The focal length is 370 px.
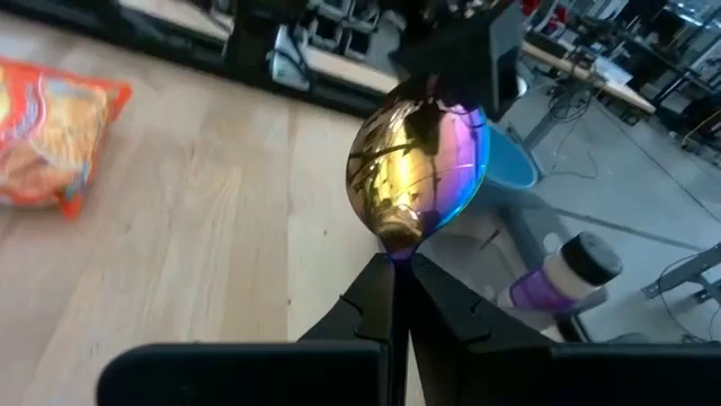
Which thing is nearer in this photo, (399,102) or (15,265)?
(399,102)

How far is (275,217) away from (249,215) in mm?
24

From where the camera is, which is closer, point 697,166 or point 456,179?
point 456,179

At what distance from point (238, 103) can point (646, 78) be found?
6.22 m

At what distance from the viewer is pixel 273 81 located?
47.0cm

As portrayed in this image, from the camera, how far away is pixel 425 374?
8.1cm

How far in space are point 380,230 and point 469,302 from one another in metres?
0.04

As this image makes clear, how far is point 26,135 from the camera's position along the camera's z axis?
24.9 centimetres

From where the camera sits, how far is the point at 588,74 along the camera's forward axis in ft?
7.25

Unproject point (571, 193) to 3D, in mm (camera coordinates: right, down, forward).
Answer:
(1618, -88, 2793)

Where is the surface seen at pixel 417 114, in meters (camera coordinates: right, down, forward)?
(0.016, -0.027, 0.109)

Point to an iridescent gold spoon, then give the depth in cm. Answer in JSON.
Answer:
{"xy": [419, 159], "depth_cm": 10.4}

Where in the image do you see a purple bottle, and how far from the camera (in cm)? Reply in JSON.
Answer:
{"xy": [563, 276], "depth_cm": 31.6}

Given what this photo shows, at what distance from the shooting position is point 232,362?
0.113 feet

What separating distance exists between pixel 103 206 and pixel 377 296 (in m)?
0.29

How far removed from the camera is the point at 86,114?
0.28 m

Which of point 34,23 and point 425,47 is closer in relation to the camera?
point 425,47

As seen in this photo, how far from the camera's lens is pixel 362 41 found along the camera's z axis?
2065 millimetres

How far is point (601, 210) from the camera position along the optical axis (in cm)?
281.0
